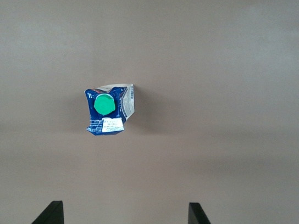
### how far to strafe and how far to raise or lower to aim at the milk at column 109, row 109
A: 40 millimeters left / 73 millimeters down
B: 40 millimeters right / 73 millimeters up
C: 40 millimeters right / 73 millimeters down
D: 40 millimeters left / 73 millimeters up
D

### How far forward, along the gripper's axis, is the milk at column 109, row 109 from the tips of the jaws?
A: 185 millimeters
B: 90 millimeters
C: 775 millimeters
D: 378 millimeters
A

